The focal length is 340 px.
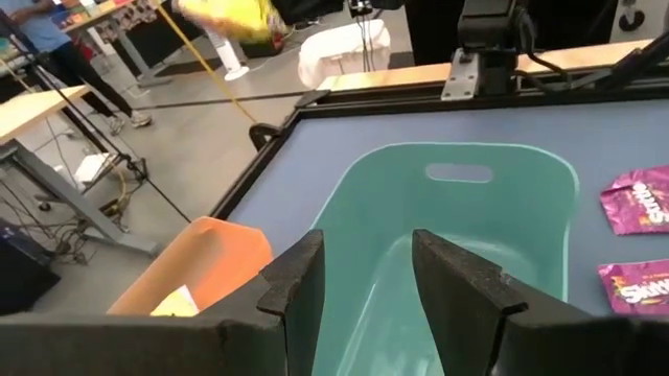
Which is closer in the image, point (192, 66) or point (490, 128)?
point (490, 128)

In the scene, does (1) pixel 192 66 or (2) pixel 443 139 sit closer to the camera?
(2) pixel 443 139

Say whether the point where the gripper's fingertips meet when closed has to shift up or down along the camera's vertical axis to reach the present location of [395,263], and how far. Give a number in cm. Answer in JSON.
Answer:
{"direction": "down", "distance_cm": 6.0}

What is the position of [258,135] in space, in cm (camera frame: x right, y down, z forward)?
(-15.5, -11.0, 66.7)

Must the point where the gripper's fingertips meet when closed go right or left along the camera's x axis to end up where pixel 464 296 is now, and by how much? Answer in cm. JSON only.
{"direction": "right", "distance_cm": 1.7}

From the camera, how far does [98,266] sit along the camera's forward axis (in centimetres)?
201.8

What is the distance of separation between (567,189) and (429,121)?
1.068 ft

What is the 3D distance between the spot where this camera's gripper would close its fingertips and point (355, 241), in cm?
22.9

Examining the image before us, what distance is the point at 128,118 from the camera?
3627mm

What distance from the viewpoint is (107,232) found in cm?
200.6

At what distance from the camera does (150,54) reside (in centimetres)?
451.7

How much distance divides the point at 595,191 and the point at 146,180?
282.4cm

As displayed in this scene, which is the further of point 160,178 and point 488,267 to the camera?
point 160,178

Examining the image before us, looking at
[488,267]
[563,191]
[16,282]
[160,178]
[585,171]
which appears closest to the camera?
[488,267]

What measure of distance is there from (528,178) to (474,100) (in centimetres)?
28.7

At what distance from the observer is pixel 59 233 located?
7.699 feet

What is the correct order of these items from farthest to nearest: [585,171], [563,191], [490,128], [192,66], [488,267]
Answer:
[192,66] → [490,128] → [585,171] → [563,191] → [488,267]

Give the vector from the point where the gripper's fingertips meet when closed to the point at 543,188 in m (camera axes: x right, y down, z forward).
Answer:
(0.158, -0.021, 0.165)

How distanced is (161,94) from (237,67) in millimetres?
1160

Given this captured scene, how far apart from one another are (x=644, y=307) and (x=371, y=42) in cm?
160.2

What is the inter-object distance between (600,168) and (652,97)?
0.15 metres

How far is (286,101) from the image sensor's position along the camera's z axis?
9.773ft

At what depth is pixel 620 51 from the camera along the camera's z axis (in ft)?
1.72

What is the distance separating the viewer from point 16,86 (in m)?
2.35

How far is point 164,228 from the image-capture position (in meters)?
2.12

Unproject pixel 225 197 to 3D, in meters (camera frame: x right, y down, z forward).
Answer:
(-0.180, 0.011, 0.545)

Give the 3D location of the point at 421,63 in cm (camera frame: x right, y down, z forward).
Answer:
(37.8, -57.3, 150.9)
